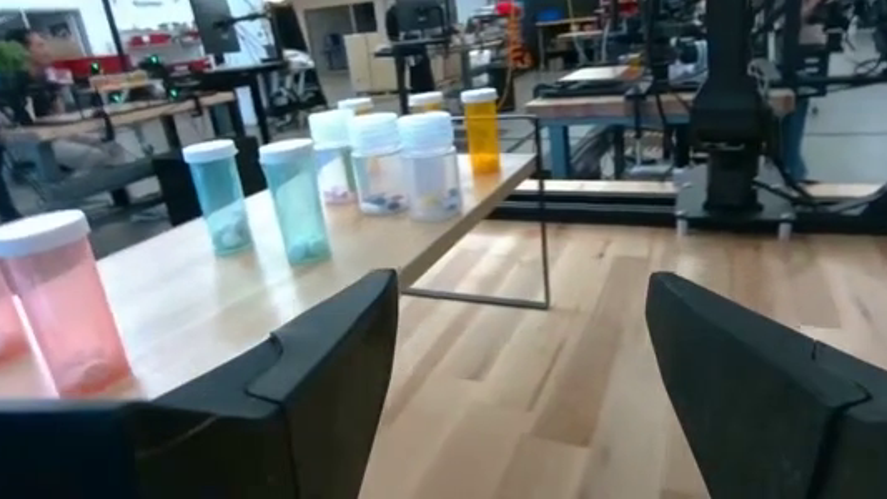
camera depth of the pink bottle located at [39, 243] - 18.0 centimetres
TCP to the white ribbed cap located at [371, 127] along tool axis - 23.6 centimetres
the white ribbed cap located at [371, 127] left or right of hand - Left
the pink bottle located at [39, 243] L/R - Left
